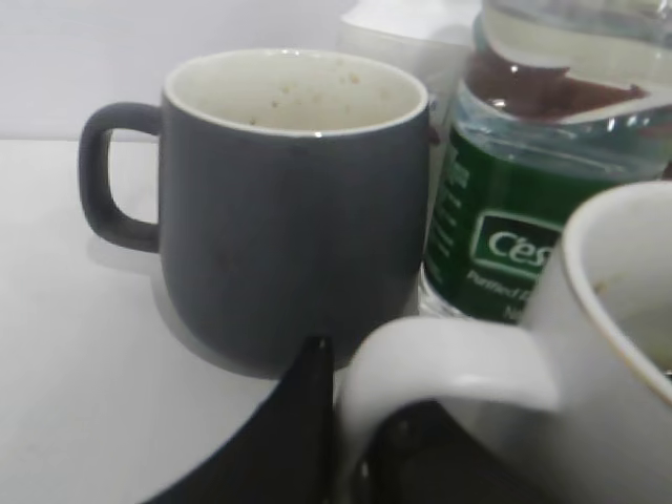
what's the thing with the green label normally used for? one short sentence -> It's a bottle used for storing and drinking water.
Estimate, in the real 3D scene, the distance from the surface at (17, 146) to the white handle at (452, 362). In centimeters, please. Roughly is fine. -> 29
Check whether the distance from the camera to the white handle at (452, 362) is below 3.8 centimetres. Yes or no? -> No.
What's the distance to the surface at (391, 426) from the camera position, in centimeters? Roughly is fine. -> 8
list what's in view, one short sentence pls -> A dark grey mug, a white mug, a clear bottle with a green label and a whitish object behind them, all on a white surface, with blurry black gripper parts at the bottom edge.
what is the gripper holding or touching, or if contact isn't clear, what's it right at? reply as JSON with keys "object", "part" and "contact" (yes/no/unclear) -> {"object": "white mug", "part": "handle", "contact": "unclear"}
